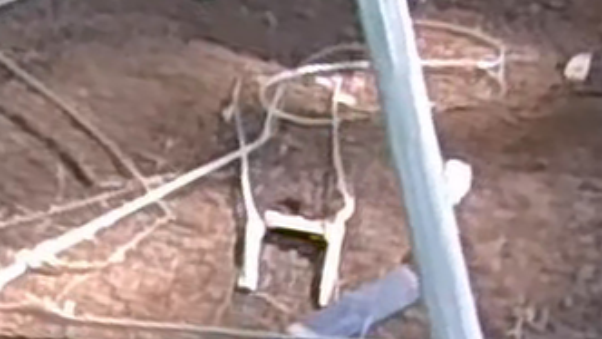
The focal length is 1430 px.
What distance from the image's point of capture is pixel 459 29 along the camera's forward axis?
1.281 metres

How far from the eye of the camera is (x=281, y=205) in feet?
3.460

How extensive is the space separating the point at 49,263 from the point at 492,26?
0.497 metres

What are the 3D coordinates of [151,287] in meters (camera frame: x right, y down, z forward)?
(-0.102, 0.081, 0.979)

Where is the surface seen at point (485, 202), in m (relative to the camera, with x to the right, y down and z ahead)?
(0.134, 0.024, 1.064)

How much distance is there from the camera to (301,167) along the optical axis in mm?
1087

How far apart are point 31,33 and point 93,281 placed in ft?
1.018

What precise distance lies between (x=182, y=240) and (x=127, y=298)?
0.070m

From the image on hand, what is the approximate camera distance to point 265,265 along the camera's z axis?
100.8 centimetres

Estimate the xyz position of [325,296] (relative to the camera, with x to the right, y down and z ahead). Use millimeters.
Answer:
(16, 87, 988)

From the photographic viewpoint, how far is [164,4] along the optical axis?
1.262 metres

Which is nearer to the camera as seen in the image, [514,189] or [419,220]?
[419,220]

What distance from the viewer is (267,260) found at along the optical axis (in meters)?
1.010

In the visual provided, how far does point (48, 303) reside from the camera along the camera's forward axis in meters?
0.952

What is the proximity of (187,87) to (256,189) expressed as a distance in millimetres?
137

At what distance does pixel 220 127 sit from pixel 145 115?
0.203ft

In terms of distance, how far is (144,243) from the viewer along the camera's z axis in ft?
3.307

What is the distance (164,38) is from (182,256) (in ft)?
0.915

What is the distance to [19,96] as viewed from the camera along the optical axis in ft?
3.718
